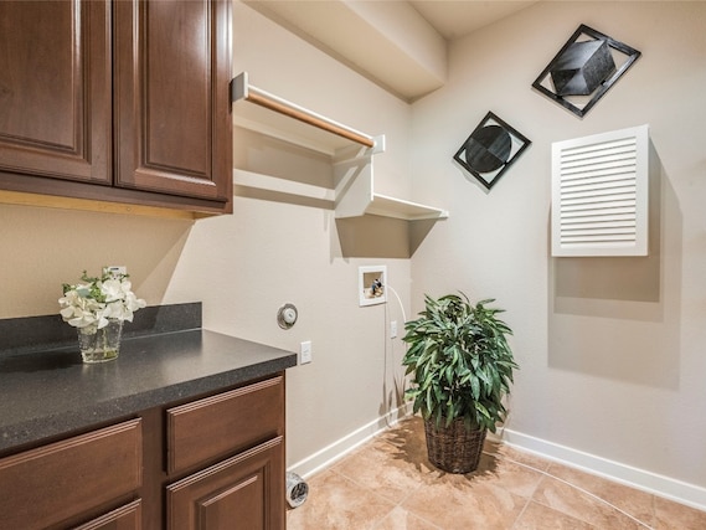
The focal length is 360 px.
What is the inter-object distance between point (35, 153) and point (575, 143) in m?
2.25

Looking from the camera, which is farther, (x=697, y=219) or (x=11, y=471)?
(x=697, y=219)

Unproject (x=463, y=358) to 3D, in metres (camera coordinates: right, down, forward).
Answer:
(0.59, 0.50, 1.90)

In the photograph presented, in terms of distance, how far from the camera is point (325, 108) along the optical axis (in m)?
2.10

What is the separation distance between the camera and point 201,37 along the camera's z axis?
1204mm

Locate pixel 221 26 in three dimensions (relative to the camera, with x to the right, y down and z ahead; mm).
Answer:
(-462, -837, 1254)

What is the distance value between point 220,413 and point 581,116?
2.33 m

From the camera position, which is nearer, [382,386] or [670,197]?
[670,197]

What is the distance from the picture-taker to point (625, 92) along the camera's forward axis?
6.20 feet

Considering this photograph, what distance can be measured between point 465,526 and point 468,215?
1.77 metres

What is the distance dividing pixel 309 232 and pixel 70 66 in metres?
1.21

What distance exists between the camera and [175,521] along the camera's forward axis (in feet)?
2.89

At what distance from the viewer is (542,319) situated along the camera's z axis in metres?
2.17

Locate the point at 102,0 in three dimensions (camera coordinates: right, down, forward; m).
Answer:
(-0.69, -0.73, 0.99)

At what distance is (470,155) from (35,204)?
2.29 meters

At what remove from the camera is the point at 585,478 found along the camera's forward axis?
193cm

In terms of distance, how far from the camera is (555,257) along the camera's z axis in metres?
2.11

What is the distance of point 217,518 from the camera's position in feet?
3.13

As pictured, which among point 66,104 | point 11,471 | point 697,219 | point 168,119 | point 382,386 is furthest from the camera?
point 382,386

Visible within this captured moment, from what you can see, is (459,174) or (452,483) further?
(459,174)

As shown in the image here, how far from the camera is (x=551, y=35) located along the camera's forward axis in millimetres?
2136

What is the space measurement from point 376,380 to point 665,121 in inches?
85.5

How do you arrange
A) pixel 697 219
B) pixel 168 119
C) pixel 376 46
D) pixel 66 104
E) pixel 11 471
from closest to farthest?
pixel 11 471, pixel 66 104, pixel 168 119, pixel 697 219, pixel 376 46
